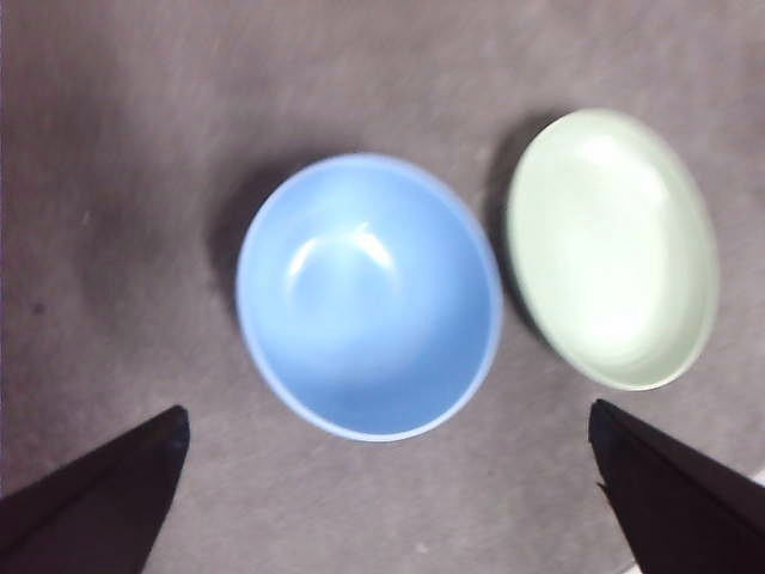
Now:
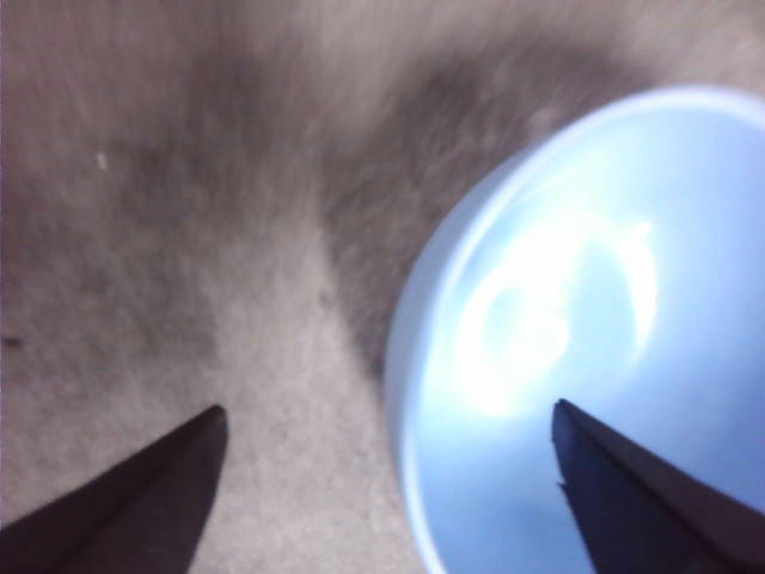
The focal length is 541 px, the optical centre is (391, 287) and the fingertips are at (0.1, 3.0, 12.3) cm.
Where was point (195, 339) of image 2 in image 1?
[139, 308]
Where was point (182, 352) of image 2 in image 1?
[131, 315]
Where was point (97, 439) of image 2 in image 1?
[83, 363]
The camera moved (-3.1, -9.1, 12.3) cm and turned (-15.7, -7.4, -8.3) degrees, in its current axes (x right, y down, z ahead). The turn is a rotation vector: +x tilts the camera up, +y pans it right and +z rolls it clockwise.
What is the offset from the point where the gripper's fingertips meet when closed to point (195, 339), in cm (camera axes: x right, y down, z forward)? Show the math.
Match in image 1: (139, 308)
Lens distortion: small
Without the rotation = (139, 308) rotated by (15.7, 7.4, 8.3) degrees = (223, 129)
Shift in y = 129 - 339 = -210 px
Pixels from centre = 129 - 287 = -158 px
Depth = (focal length * move down - pixels from centre * move ahead) / shift = (541 * (-9.1) - (-158) * 12.3) / (-210) = (-4923.1 - (-1943.4)) / (-210) = -2979.7 / (-210) = 14.2 cm
Right of the camera = (x - centre x) * depth / focal length = (195 - 391) * 14.2 / 541 = -5.1 cm
Down from the camera = (y - centre y) * depth / focal length = (339 - 287) * 14.2 / 541 = 1.4 cm
Offset = (right, down, depth) - fingertips = (-5.1, 1.4, 14.2) - (0.1, 3.0, 12.3) = (-5.2, -1.6, 1.9) cm
Between the fingers? no
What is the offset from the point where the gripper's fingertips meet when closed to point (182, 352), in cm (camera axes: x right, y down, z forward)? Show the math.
Match in image 1: (131, 315)
Lens distortion: small
Without the rotation = (131, 315) rotated by (15.7, 7.4, 8.3) degrees = (215, 135)
Shift in y = 135 - 352 = -217 px
Pixels from centre = 135 - 287 = -152 px
Depth = (focal length * move down - pixels from centre * move ahead) / shift = (541 * (-9.1) - (-152) * 12.3) / (-217) = (-4923.1 - (-1869.6)) / (-217) = -3053.5 / (-217) = 14.1 cm
Right of the camera = (x - centre x) * depth / focal length = (182 - 391) * 14.1 / 541 = -5.4 cm
Down from the camera = (y - centre y) * depth / focal length = (352 - 287) * 14.1 / 541 = 1.7 cm
Offset = (right, down, depth) - fingertips = (-5.4, 1.7, 14.1) - (0.1, 3.0, 12.3) = (-5.5, -1.3, 1.8) cm
Between the fingers? no
